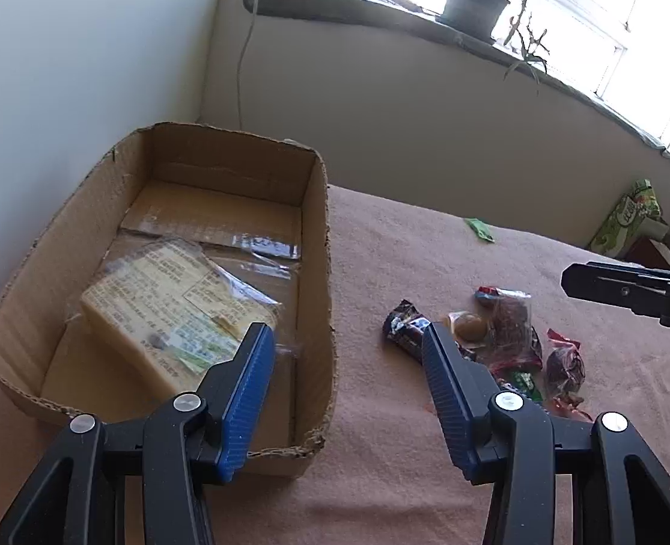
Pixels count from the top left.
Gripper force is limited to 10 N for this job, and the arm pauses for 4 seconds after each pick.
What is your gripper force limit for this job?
My gripper force limit is 10 N.
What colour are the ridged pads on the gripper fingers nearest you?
The ridged pads are blue.
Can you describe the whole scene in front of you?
An open cardboard box holding a plastic-wrapped package with printed text sits on the left of a surface covered in pinkish cloth. To the right is a small pile of wrapped items, with black gripper fingers reaching in from the bottom and another dark gripper part at the right edge. Behind them are a plain wall and a bright window with a plant on its sill.
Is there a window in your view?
Yes, part of a bright window is visible at the upper right.
Can you tell how far the spot at pixel 594,317 is from the camera?
about 353 millimetres
Need depth of the pink tabletop seen at 476,257 from the camera.
about 375 millimetres
How far apart, point to point, are the spot at pixel 630,46 and the pink tabletop seen at 476,257?
about 1834 millimetres
In this image, which is closer: the spot at pixel 298,233 or the spot at pixel 87,297?
the spot at pixel 87,297
